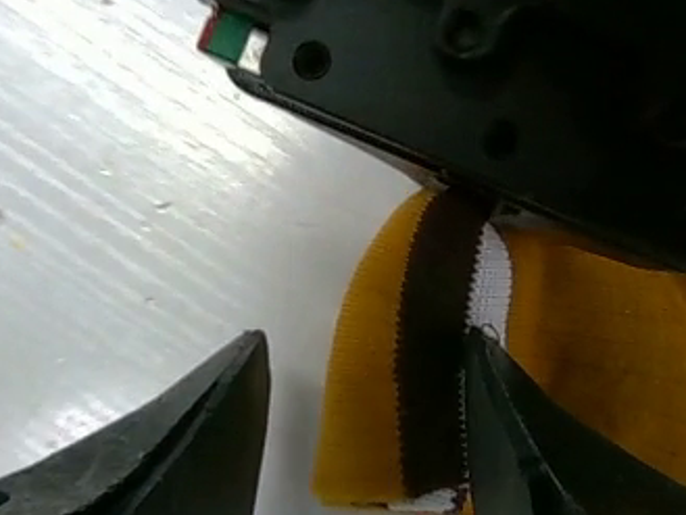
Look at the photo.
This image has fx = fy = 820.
<question>Tell me if the surface at [11, 23] is nearer to the camera than 10cm.</question>
<answer>Nope</answer>
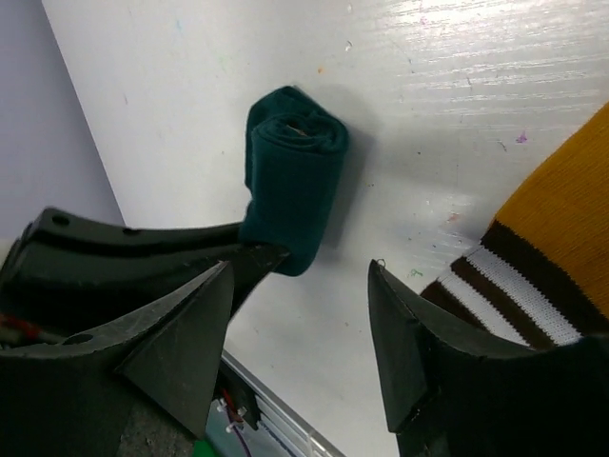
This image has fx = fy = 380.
<question>Tell me if the surface at [512, 145] is nearer to the camera than 30cm.</question>
<answer>Yep</answer>
